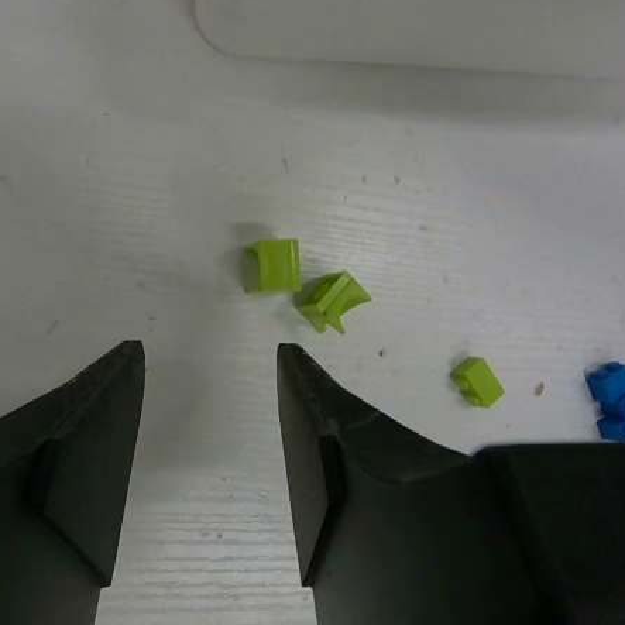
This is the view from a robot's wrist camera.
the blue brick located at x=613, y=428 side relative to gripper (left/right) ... right
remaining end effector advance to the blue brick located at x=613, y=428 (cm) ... 1.2
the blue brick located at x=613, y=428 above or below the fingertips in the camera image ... below
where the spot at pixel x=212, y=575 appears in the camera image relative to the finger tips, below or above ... below
